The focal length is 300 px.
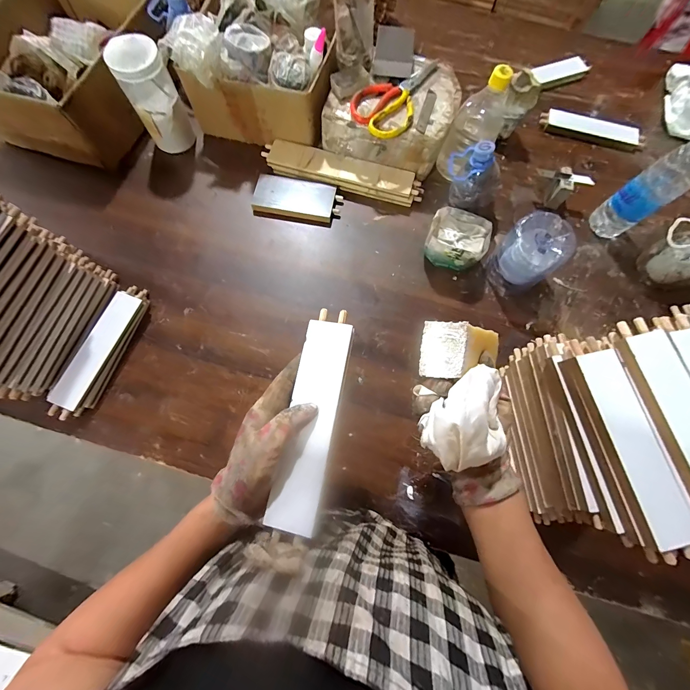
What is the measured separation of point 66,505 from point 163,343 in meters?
1.151

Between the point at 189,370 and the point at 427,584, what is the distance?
0.442 m

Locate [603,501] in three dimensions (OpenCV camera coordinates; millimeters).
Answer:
(278, 168, 323)

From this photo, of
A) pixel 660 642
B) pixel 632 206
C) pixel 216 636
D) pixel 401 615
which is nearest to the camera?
pixel 216 636

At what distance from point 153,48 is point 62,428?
615 millimetres

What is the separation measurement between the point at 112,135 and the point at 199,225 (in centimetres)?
22.9

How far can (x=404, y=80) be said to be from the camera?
0.530 m

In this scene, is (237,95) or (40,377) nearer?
(40,377)

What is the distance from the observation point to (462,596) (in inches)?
9.45

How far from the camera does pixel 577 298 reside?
0.550 meters

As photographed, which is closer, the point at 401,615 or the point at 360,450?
the point at 401,615

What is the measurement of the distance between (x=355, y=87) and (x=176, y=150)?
37.0 cm

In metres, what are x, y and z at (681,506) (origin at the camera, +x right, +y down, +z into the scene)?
(0.330, 0.158, 0.294)

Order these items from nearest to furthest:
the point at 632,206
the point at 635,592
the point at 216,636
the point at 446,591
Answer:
the point at 216,636 < the point at 446,591 < the point at 635,592 < the point at 632,206

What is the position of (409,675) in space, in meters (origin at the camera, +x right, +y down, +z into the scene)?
(0.037, 0.186, 0.169)

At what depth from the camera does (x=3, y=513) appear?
1165 millimetres

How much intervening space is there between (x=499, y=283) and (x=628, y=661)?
156.4 centimetres

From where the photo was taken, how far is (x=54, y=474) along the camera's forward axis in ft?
3.800

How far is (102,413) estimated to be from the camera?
1.555 feet

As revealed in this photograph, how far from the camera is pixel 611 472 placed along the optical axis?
12.37 inches

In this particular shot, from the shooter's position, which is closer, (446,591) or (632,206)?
(446,591)

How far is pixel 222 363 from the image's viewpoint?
1.653ft

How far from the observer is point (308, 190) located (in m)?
0.591
